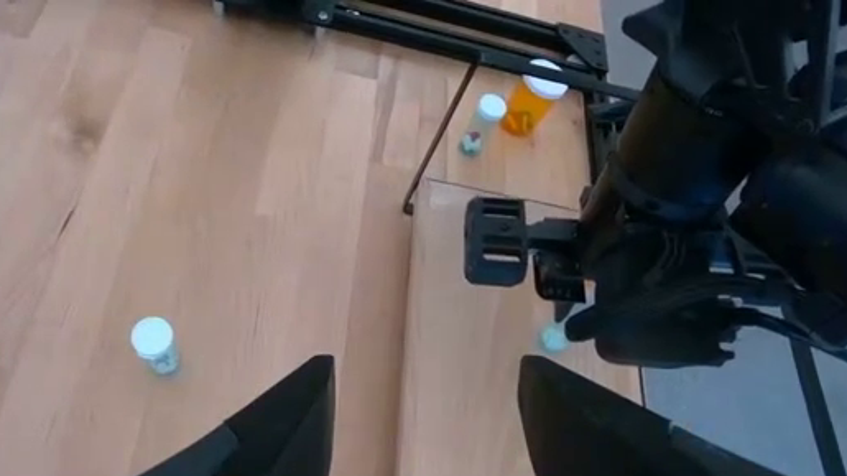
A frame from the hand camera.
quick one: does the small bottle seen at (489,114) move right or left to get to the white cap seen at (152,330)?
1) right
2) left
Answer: 2) left
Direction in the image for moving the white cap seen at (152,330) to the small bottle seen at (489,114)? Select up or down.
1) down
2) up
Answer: 2) up
